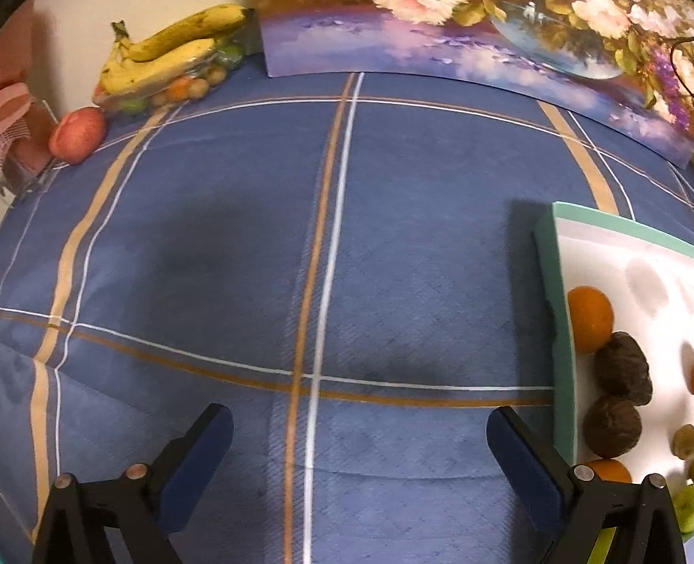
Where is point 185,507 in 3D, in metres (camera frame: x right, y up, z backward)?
(-0.046, -0.060, -0.058)

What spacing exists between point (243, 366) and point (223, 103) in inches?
10.35

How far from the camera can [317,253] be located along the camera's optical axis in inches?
6.67

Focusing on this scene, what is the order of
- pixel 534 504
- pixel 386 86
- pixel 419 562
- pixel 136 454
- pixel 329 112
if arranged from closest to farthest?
pixel 534 504 → pixel 419 562 → pixel 136 454 → pixel 329 112 → pixel 386 86

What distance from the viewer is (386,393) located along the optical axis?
136mm

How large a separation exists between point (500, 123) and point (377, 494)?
285 mm

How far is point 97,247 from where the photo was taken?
0.618ft

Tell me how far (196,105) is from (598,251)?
0.390 metres

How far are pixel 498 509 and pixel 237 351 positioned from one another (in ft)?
0.519

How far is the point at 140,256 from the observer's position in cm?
17.9

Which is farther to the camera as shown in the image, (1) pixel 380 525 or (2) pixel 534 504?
(1) pixel 380 525

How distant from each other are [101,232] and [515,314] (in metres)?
0.308

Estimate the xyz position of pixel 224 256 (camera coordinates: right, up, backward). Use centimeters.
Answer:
(-7.3, 1.6, -17.3)

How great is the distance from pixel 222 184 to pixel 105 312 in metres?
0.123

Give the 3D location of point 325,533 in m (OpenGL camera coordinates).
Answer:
(-0.012, -0.117, -0.108)

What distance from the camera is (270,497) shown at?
0.116 meters

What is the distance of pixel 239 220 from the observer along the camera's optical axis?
0.601ft

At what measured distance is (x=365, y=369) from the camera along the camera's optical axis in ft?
0.466

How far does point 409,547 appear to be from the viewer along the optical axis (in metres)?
0.102

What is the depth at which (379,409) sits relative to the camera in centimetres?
13.3

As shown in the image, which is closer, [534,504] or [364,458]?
[534,504]

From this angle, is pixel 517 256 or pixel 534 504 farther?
pixel 517 256

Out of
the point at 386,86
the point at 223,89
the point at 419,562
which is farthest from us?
the point at 223,89
